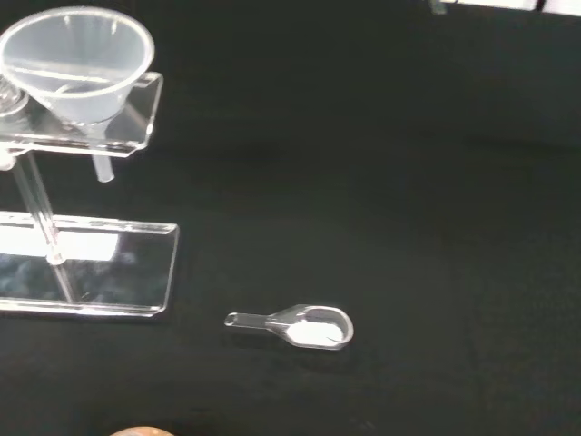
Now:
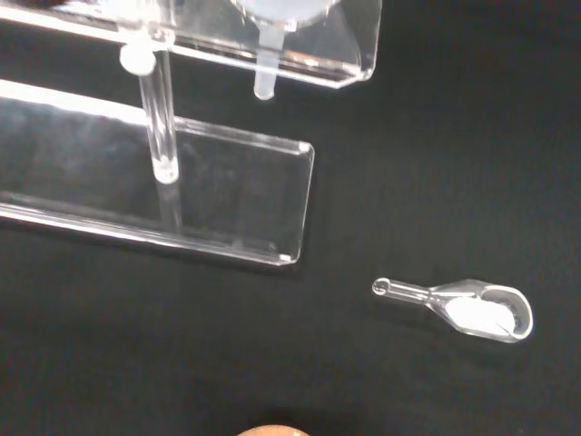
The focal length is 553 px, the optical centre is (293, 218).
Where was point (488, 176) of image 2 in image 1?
[319, 232]
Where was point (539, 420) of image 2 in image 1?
[366, 405]
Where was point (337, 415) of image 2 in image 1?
[199, 422]
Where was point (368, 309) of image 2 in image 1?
[224, 339]
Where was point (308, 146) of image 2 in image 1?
[174, 226]
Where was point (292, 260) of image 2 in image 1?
[160, 309]
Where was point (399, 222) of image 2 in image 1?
[249, 272]
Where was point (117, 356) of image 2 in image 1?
[15, 399]
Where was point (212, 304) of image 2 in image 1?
[94, 351]
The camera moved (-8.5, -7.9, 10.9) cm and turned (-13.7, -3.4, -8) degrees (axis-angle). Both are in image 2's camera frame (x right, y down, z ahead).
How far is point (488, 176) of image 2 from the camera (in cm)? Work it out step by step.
Match in image 1: (319, 232)
Lens distortion: small
Corrected for the turn = (319, 232) rotated by (13.7, 3.4, 8) degrees = (360, 104)
Shift in x = 360 - 488 = -128 px
Pixels from centre = 360 - 293 = 67 px
Depth = (focal length * move right - pixels from centre * move ahead) / shift = (553 * (-8.5) - 67 * 10.9) / (-128) = (-4700.5 - 730.3) / (-128) = -5430.8 / (-128) = 42.4 cm
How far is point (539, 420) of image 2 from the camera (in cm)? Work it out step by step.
Match in image 1: (366, 405)
Lens distortion: small
Corrected for the turn = (366, 405) rotated by (13.7, 3.4, 8) degrees = (378, 278)
Shift in x = 378 - 539 = -161 px
Pixels from centre = 378 - 293 = 85 px
Depth = (focal length * move right - pixels from centre * move ahead) / shift = (553 * (-8.5) - 85 * 10.9) / (-161) = (-4700.5 - 926.5) / (-161) = -5627 / (-161) = 35.0 cm
